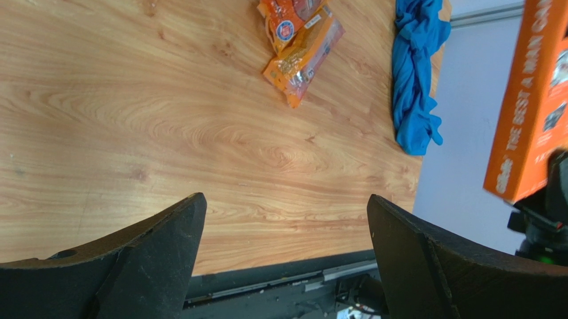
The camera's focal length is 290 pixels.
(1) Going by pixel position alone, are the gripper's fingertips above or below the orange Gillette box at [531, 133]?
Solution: Below.
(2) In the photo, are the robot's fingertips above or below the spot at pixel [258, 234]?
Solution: Above.
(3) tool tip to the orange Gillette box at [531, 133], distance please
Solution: About 181 millimetres.
